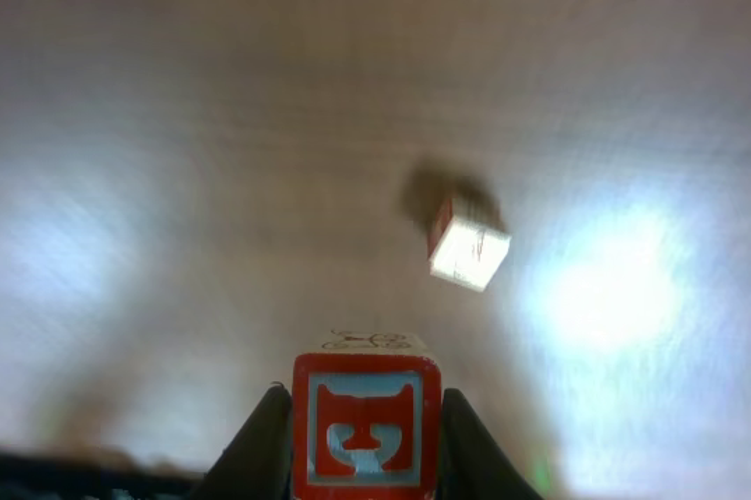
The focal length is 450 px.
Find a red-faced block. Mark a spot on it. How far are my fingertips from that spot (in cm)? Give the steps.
Where the fingertips would meet: pixel (363, 413), depth ≈ 9.5 cm
Red-faced block: pixel (366, 381), depth ≈ 8.7 cm
Forward = object depth − fingertip depth = 8.7 − 9.5 = -0.8 cm
Right of the fingertips ≈ 0.1 cm
Down from the fingertips ≈ -0.9 cm
Total distance = √(forward² + right² + down²) = √((-0.8)² + 0.1² + (-0.9)²) = 1.2 cm
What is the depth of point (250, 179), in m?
0.254
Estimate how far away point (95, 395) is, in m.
0.374
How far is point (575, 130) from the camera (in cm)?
22.0
